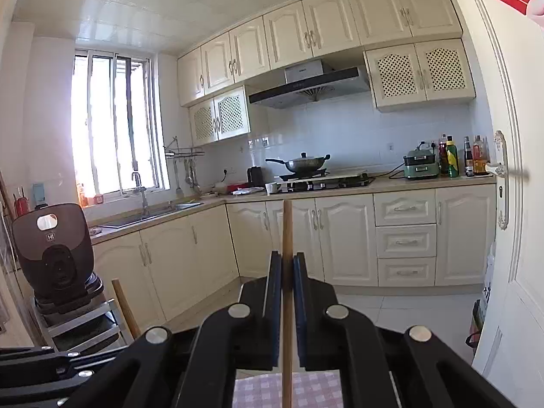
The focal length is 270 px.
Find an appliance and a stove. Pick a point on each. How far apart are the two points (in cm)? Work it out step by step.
Appliance: at (419, 162), depth ≈ 156.3 cm
Stove: at (321, 180), depth ≈ 192.0 cm
Offset across the image ≈ 61.5 cm
Depth offset = 192.0 - 156.3 = 35.7 cm
Distance = √(offset across the image² + depth offset²) = √(61.5² + 35.7²) = 71.1 cm
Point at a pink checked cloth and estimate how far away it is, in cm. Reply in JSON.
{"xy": [318, 404], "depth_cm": 26.6}
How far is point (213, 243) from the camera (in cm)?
201.2
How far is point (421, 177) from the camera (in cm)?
159.2
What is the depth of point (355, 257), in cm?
173.8
